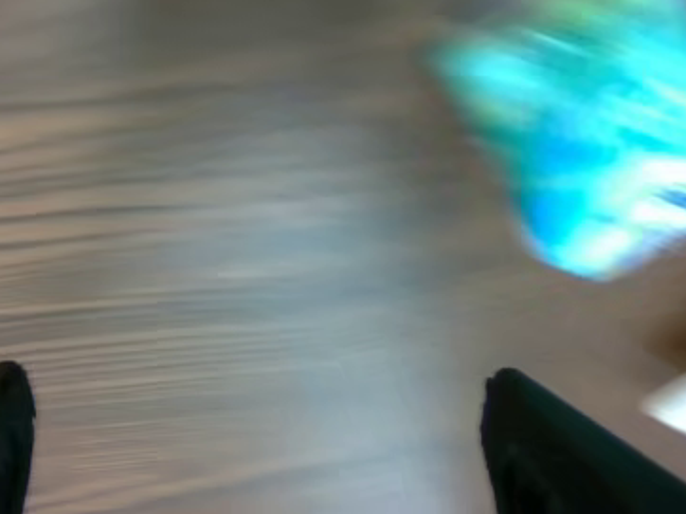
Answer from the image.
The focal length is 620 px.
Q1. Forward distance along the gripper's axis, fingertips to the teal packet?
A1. roughly 6.1 cm

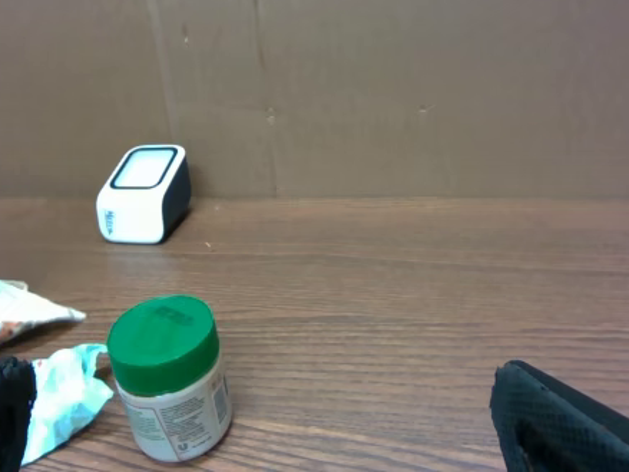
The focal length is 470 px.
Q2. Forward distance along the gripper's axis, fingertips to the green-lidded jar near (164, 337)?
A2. roughly 14.7 cm

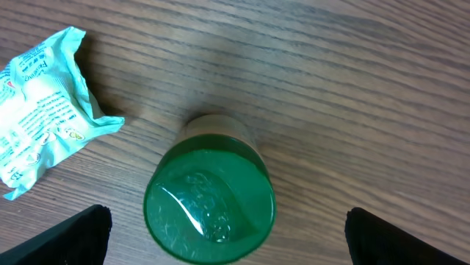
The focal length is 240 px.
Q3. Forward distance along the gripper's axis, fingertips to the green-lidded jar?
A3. roughly 1.6 cm

